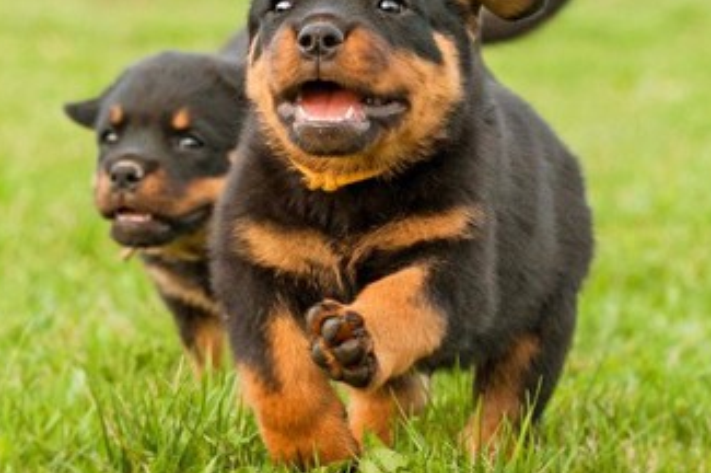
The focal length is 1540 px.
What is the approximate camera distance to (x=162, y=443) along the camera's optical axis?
3414 millimetres

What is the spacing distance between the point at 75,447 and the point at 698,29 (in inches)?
536

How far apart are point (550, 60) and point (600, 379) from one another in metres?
8.91

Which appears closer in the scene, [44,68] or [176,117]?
[176,117]

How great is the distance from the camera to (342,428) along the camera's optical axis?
3463mm

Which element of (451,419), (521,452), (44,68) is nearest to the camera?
(521,452)

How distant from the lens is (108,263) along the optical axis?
6230mm

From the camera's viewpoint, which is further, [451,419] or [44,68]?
[44,68]

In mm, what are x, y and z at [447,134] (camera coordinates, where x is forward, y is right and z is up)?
(3603, 216, 239)

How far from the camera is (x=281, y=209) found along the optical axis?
3.61 meters

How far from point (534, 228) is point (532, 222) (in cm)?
2

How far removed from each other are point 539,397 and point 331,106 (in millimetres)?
1046

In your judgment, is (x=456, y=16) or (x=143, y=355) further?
(x=143, y=355)

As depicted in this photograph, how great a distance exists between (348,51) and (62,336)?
6.16 ft

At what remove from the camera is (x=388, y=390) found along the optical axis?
3.79m

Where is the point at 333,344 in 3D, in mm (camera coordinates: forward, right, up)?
(3209, -45, -224)

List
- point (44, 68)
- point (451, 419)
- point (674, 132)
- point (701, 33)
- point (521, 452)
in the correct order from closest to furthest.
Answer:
point (521, 452) → point (451, 419) → point (674, 132) → point (44, 68) → point (701, 33)

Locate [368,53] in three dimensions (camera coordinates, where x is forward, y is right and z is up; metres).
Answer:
(3.42, 0.03, 0.41)

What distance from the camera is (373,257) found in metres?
3.54

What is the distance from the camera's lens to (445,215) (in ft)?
11.6

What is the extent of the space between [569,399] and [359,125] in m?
1.34

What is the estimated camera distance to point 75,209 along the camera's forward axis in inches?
277

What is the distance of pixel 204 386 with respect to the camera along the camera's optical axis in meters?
3.76
